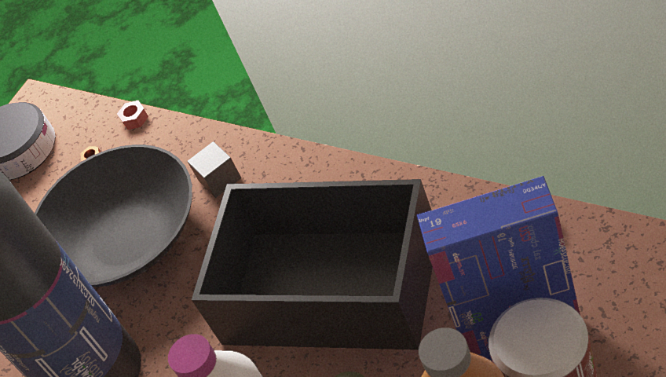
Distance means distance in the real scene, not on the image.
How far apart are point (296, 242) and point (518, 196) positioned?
0.305 meters

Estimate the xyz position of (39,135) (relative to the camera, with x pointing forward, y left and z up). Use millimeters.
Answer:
(1177, 301, 54)

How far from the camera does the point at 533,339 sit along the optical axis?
76.2cm

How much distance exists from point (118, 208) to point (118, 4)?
1.793 metres

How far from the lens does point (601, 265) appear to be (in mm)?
928

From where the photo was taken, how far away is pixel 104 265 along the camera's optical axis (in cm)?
107.4

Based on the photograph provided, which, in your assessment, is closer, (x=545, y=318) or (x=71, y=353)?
(x=545, y=318)

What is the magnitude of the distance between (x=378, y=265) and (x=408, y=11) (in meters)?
0.493

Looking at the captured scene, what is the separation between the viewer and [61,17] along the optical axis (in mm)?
2848

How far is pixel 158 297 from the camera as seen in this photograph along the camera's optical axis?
103.8 cm

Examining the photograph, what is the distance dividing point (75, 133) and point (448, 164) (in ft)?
1.949

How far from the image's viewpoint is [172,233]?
1069 millimetres

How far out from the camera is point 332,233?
1.023 meters

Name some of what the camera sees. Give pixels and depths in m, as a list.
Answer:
- nut (133, 115): 1.202 m
- bowl (118, 211): 1.114 m

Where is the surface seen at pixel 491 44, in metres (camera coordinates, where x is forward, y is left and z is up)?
(1.366, -0.188, 0.171)

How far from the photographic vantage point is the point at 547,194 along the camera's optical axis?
2.512 ft

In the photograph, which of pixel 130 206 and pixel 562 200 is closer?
pixel 562 200

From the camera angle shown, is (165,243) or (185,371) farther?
(165,243)
